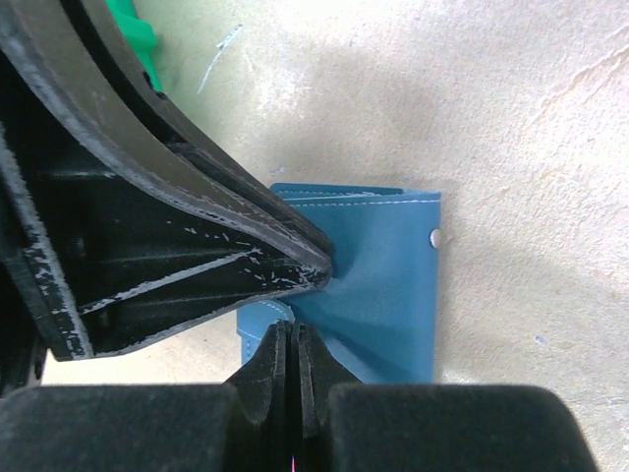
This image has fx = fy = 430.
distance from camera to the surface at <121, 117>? 9 cm.
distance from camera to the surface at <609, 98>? 13 cm.
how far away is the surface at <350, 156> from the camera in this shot 17 cm.
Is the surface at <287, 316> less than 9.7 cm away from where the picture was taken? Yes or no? No.
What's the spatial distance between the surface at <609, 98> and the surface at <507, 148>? 3 cm.
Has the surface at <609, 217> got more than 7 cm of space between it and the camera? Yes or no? Yes.
